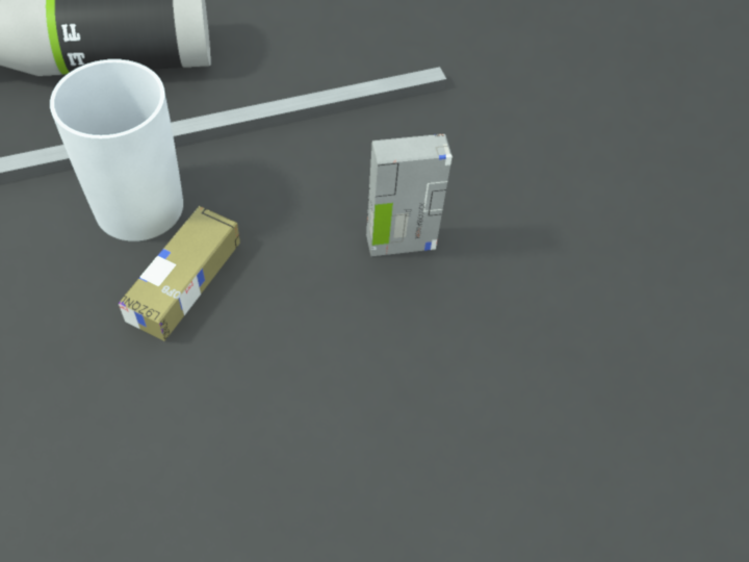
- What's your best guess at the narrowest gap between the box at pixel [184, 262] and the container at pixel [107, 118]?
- ~1.3 cm.
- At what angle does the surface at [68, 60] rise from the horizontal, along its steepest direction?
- ~86°.
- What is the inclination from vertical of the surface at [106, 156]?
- ~1°.
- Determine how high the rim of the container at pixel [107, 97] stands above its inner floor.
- ~6.8 cm.
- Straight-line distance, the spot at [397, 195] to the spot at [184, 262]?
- ~10.3 cm.
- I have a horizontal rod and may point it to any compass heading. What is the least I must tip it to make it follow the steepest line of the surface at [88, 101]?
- ~89°.
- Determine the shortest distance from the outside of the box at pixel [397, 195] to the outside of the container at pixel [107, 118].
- ~9.3 cm.
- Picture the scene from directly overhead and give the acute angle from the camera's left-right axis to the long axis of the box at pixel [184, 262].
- ~63°.
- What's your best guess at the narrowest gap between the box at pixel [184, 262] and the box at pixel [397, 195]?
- ~6.3 cm.
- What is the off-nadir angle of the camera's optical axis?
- ~34°.
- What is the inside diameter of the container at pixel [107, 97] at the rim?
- ~4.5 cm.
